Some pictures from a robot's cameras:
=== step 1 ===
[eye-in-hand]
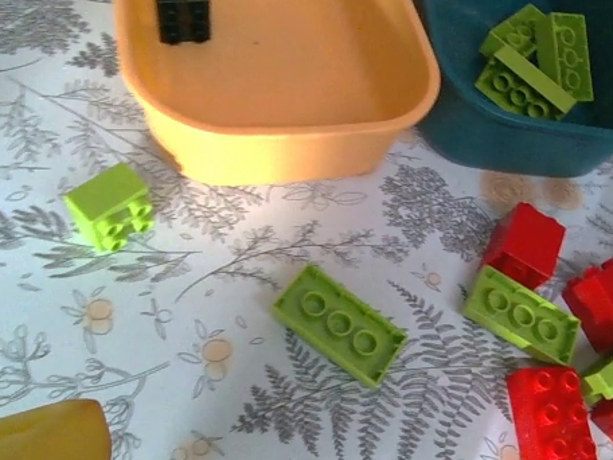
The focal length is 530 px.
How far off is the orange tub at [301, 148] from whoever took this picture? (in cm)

26.0cm

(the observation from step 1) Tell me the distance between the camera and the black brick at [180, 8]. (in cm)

31.9cm

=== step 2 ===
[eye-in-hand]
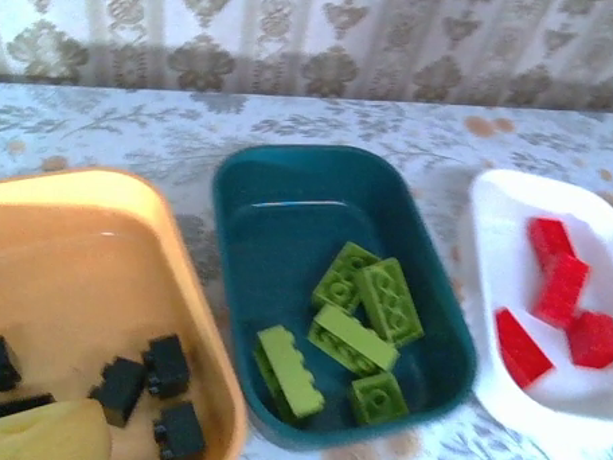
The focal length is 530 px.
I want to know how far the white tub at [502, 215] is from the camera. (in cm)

52.1cm

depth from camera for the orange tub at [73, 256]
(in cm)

41.4cm

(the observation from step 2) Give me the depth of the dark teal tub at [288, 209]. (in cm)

48.4cm

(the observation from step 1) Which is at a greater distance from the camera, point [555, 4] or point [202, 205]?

point [555, 4]

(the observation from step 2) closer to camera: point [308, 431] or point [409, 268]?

point [308, 431]

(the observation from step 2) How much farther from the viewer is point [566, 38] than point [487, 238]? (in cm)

11.2cm

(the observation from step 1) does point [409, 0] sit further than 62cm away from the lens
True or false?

false

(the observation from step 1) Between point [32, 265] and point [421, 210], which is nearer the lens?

point [32, 265]

